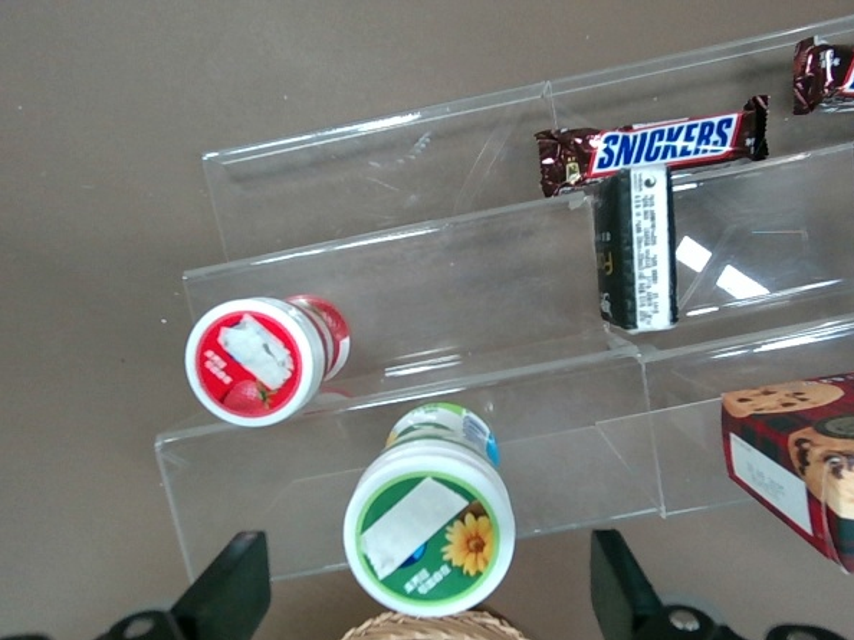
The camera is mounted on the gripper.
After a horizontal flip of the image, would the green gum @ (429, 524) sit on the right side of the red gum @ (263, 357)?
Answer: no
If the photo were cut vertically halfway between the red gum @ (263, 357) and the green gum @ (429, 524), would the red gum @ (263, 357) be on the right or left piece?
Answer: left
